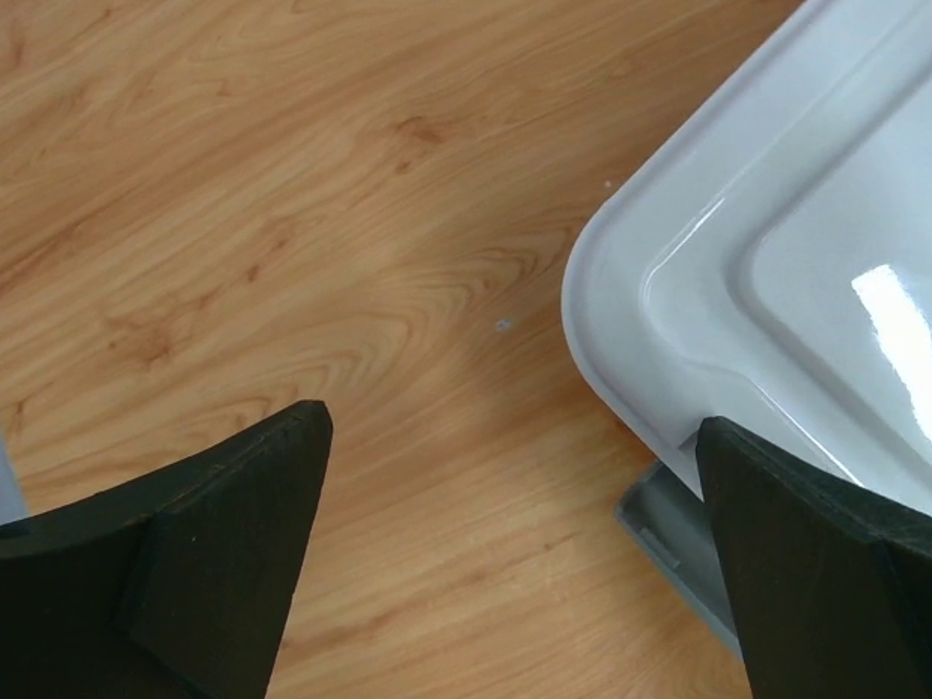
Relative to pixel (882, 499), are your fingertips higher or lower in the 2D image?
In the 2D image, the fingertips appear higher than pixel (882, 499).

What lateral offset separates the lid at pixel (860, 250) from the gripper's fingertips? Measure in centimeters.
For the lid at pixel (860, 250): 8.0 cm right.

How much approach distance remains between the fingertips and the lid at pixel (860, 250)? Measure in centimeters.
3.2 cm in the pointing direction.

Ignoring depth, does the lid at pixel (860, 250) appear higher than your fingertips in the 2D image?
Yes.

